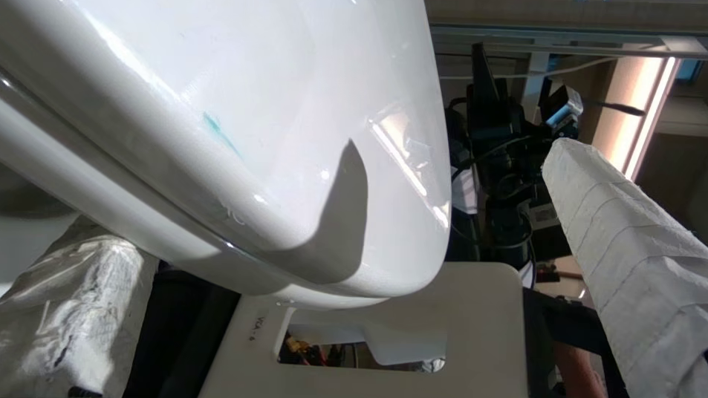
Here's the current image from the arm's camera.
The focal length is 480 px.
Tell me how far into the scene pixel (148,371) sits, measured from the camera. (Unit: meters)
0.475 m.

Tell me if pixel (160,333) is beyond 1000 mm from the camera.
No.

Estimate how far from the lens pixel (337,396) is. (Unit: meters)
0.377 m.

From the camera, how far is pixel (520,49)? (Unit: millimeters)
1204 mm.

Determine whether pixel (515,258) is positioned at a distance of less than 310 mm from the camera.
No.

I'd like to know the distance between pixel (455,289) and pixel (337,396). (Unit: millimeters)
128 mm.

